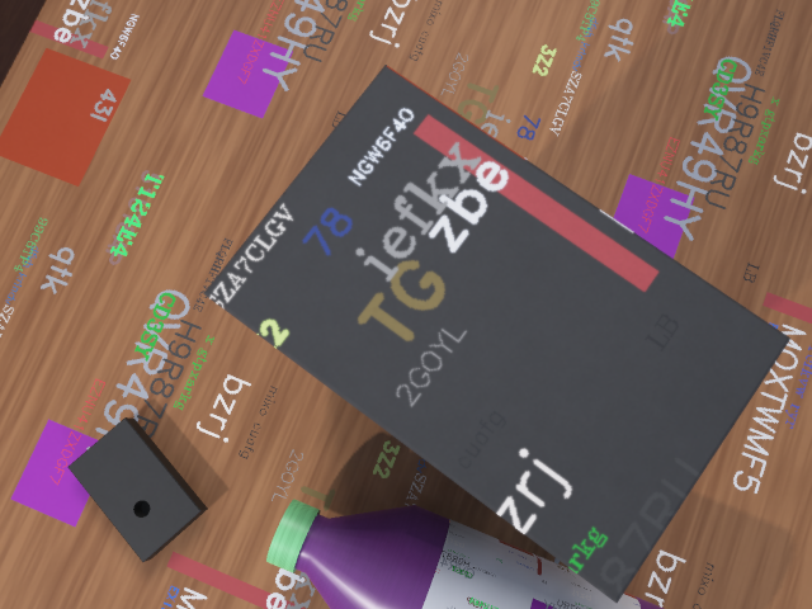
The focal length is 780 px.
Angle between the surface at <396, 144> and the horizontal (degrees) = 0°
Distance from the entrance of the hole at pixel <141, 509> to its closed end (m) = 0.011 m
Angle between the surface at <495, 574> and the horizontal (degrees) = 40°
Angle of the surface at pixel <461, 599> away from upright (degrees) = 76°
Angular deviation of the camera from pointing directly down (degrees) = 11°
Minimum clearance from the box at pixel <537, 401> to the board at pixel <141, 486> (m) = 0.087 m
